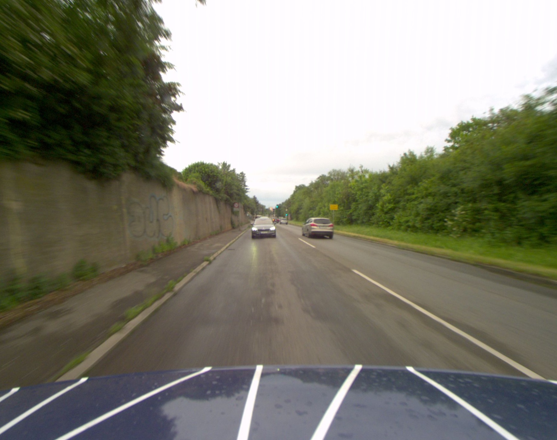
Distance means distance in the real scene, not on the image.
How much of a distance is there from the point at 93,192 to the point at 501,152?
1669 centimetres

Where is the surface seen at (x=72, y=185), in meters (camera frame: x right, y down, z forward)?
(-4.65, -0.79, 6.27)

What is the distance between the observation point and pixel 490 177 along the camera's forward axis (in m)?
14.9

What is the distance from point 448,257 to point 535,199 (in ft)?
17.6

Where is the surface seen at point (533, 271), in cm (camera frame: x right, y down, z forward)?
(748, 152, 916)

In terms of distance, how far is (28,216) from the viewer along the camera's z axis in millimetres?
4953

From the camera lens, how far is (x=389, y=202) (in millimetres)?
27393

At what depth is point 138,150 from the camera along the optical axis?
9.13m

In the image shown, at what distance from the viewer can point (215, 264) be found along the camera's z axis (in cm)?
1034

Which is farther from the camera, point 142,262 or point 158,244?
point 158,244

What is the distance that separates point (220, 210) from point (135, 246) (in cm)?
1897

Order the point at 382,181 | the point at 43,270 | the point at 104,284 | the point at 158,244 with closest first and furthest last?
the point at 43,270 → the point at 104,284 → the point at 158,244 → the point at 382,181

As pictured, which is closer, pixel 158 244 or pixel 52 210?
pixel 52 210

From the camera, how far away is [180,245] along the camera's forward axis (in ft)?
45.8

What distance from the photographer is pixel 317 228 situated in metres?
18.9

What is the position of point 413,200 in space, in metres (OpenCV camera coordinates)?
(9.94, -1.47, 22.40)

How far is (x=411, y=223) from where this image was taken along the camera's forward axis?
71.5ft

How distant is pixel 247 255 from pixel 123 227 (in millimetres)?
5235

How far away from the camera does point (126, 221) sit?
28.1 ft

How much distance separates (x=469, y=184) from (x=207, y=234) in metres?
16.7

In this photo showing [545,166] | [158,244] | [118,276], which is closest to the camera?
[118,276]

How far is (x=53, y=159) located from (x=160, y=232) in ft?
20.4

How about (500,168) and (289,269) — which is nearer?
(289,269)
